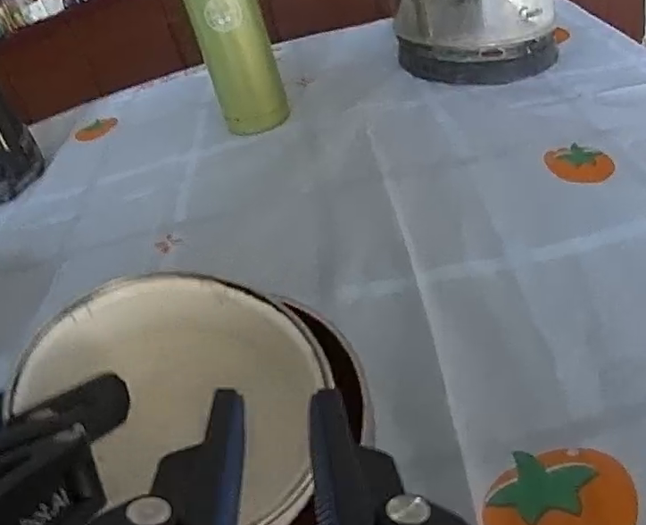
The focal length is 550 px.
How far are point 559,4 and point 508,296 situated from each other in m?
0.500

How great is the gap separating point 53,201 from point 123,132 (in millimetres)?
122

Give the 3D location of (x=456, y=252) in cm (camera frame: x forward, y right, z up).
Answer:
(30.0, 7.5, 0.6)

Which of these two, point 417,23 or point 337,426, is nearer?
point 337,426

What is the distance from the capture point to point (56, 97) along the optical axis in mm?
2148

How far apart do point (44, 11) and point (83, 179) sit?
2.096 metres

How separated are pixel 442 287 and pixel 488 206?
73 mm

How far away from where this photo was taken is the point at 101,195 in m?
0.456

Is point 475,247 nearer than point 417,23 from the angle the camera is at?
Yes

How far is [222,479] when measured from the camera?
0.085 metres

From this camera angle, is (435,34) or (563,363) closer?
(563,363)

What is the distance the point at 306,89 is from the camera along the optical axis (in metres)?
0.515

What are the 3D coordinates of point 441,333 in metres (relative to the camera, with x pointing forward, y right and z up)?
(0.261, 0.058, -0.034)

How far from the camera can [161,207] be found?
0.410 meters

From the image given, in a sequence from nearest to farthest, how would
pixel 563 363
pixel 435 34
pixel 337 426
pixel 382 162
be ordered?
pixel 337 426
pixel 563 363
pixel 382 162
pixel 435 34

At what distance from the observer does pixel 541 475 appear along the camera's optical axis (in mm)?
195

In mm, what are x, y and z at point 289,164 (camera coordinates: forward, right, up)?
(412, -25, 74)

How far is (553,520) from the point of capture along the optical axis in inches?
7.05

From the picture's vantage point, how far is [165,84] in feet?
2.085

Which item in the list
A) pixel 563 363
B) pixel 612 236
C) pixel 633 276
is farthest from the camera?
pixel 612 236

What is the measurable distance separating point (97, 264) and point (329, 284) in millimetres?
181

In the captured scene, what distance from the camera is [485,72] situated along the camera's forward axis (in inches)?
17.35

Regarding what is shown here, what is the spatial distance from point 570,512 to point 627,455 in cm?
3.5
